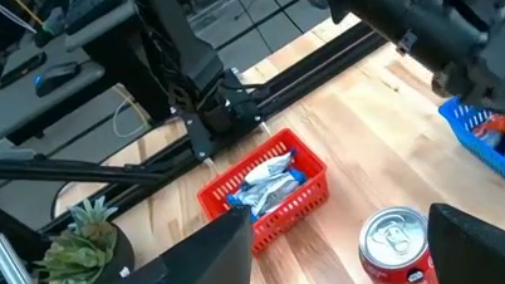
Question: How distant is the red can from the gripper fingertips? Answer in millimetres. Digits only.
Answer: 215

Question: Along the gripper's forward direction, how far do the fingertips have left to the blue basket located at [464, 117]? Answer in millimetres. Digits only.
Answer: 371

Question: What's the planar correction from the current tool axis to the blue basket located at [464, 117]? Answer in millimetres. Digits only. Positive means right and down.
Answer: [172, 77]

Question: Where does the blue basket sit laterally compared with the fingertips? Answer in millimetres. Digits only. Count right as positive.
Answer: 172

